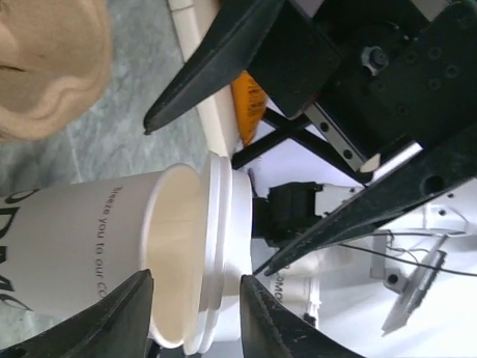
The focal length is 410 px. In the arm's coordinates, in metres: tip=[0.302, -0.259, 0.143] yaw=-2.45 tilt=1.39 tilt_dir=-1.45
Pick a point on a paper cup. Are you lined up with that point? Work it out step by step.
Paper cup: at (48, 251)
Going straight down, the gripper lands at: (195, 282)
Gap right in the picture ≈ 0.009 m (measured in the arm's xy plane; from this camera angle, the point appears left of the landing spot)
Gap up in the picture ≈ 0.013 m
Picture right, in the arm's axes = (cos(yaw), sin(yaw)) = (cos(-2.45), sin(-2.45)) = (-0.770, -0.638)
Picture up, in the arm's axes = (-sin(yaw), cos(yaw)) = (0.638, -0.770)
Move = gap right × picture right + gap up × picture up = 0.009 × (-0.770, -0.638) + 0.013 × (0.638, -0.770) = (0.001, -0.016) m
Goal = tip + move = (0.302, -0.259) + (0.001, -0.016) = (0.303, -0.275) m
Distance to move = √(0.001² + (-0.016)²) = 0.016 m
Lined up (within 0.02 m)? 0.016 < 0.02, so yes
